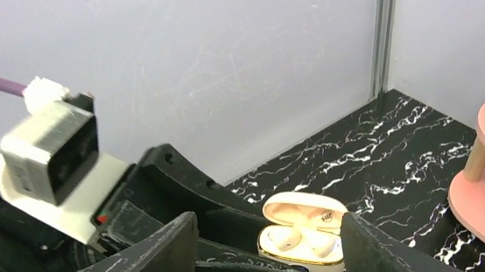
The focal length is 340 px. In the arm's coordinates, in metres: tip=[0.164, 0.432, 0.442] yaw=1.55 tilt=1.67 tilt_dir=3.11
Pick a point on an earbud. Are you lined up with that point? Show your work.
Earbud: at (285, 237)
Spot straight below the gripper: below the picture
Offset right in the picture ≈ 0.003 m
Offset up in the picture ≈ 0.025 m
Picture right, in the arm's axes = (cos(yaw), sin(yaw)) = (cos(1.55), sin(1.55)) = (0.021, 1.000)
Picture up, in the arm's axes = (-sin(yaw), cos(yaw)) = (-1.000, 0.021)
Move = offset right * picture right + offset up * picture up = 0.003 * (0.021, 1.000) + 0.025 * (-1.000, 0.021) = (-0.025, 0.004) m
Target = tip + move = (0.164, 0.432) + (-0.025, 0.004) = (0.139, 0.436) m
Distance to move = sqrt((-0.025)^2 + 0.004^2) = 0.025 m
Lined up (within 0.02 m)? 0.025 >= 0.02, so no
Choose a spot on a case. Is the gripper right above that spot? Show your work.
Case: at (314, 214)
Spot straight below the gripper: below the picture
Offset right in the picture ≈ 0.021 m
Offset up in the picture ≈ 0.038 m
Picture right, in the arm's axes = (cos(yaw), sin(yaw)) = (cos(1.55), sin(1.55)) = (0.021, 1.000)
Picture up, in the arm's axes = (-sin(yaw), cos(yaw)) = (-1.000, 0.021)
Move = offset right * picture right + offset up * picture up = 0.021 * (0.021, 1.000) + 0.038 * (-1.000, 0.021) = (-0.038, 0.022) m
Target = tip + move = (0.164, 0.432) + (-0.038, 0.022) = (0.126, 0.454) m
Distance to move = sqrt((-0.038)^2 + 0.022^2) = 0.044 m
Lined up (within 0.02 m)? 0.044 >= 0.02, so no
